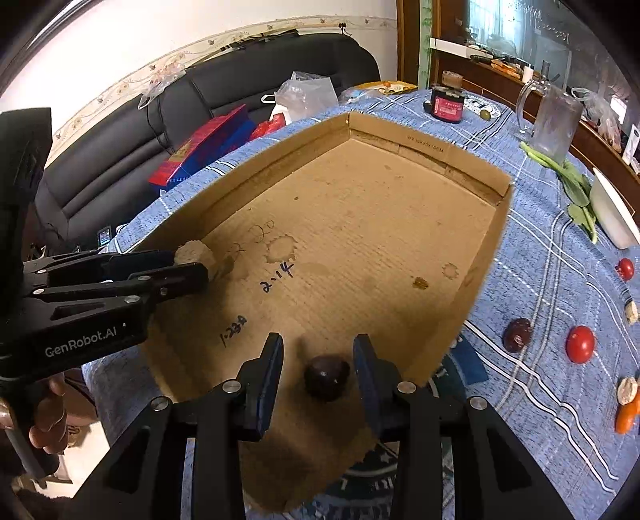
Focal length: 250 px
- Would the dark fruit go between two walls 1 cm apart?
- No
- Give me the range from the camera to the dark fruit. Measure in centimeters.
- 12.0 cm
